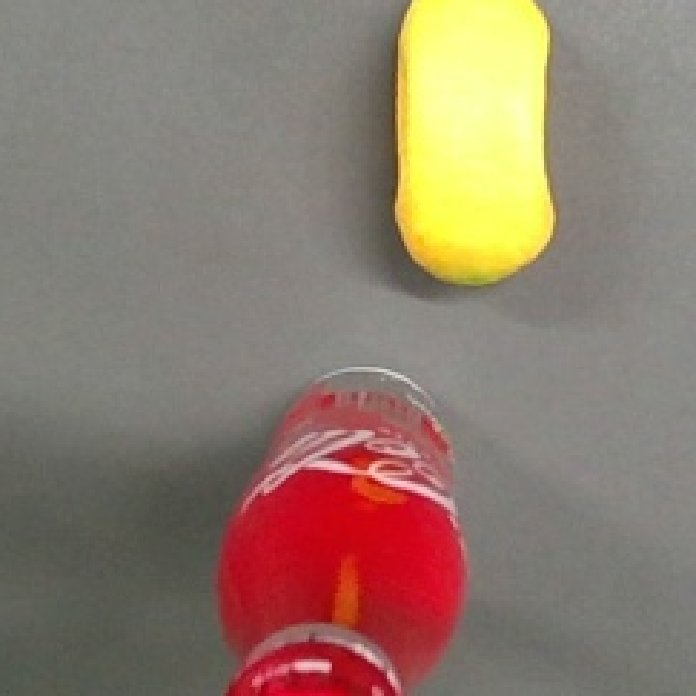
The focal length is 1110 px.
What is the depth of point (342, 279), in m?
0.327
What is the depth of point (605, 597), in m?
0.342
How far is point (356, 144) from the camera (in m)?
0.321
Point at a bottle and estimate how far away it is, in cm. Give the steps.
Position in the image: (342, 559)
Opposite edges: (221, 611), (458, 615)
Apparent size = √((458 - 221)² + (615 - 611)²) = 237 px
True size ≈ 4.6 cm
Distance from the camera = focal length × true size / apparent size = 1110 × 4.6 / 237 = 21.5 cm
